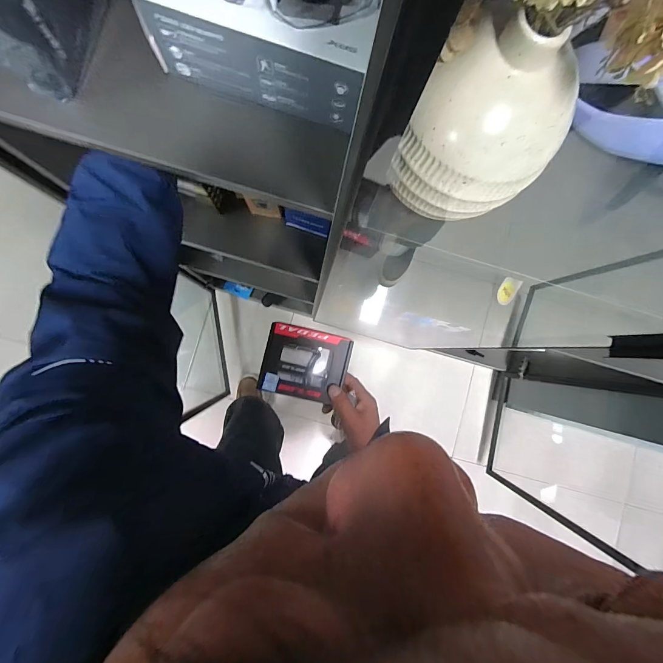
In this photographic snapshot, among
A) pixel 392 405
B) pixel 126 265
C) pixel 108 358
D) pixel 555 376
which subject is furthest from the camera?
pixel 392 405

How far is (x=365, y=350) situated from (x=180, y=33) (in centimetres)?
119.3

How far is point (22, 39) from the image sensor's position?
245 millimetres

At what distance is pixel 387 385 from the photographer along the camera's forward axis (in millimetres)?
1387

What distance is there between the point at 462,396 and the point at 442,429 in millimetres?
158

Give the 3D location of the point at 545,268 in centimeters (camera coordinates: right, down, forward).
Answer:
(97.3, -28.8, 153.4)

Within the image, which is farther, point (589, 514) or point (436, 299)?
point (589, 514)

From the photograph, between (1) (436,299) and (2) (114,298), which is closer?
(2) (114,298)

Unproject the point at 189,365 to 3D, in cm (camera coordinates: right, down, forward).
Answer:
(-54.8, 13.0, 129.8)

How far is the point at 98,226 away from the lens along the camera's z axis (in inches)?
13.37

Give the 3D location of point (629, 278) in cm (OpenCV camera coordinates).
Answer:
(87.7, -15.5, 99.4)

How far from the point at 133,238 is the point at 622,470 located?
1872mm

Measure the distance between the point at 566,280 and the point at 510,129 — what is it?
1.229 metres

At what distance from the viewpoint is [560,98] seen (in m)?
0.207

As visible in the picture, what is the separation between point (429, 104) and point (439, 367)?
1223 mm

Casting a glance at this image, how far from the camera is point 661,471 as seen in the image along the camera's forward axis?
1.448 metres

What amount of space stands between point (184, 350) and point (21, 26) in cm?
112.9

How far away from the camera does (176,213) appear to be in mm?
398

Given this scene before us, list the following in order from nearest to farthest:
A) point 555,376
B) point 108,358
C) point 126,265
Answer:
point 108,358, point 126,265, point 555,376

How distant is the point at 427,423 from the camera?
1.367 m

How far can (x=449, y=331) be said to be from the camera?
51.17 inches

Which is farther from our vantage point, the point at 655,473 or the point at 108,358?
the point at 655,473

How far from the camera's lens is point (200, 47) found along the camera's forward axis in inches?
10.80
